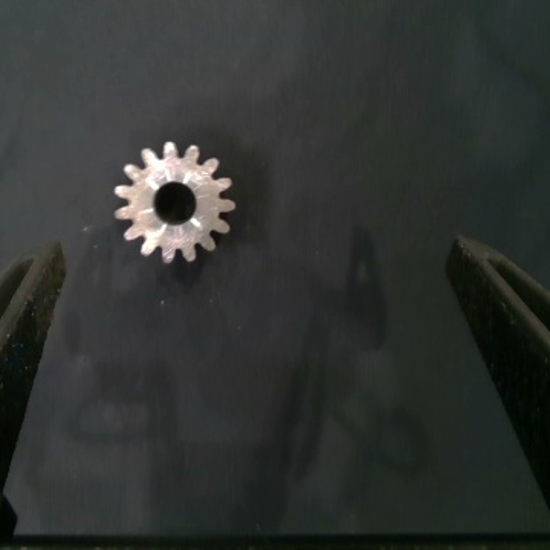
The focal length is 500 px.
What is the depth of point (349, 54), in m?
0.188
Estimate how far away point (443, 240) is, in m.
0.202
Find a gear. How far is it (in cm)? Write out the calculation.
Location: (177, 205)
Edge pixels: (174, 145), (174, 255)
Apparent span = 255 - 145 = 110 px
Real span ≈ 3.8 cm
Distance = focal length × real span / apparent span = 500 × 3.8 / 110 = 17.3 cm
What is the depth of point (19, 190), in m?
0.196
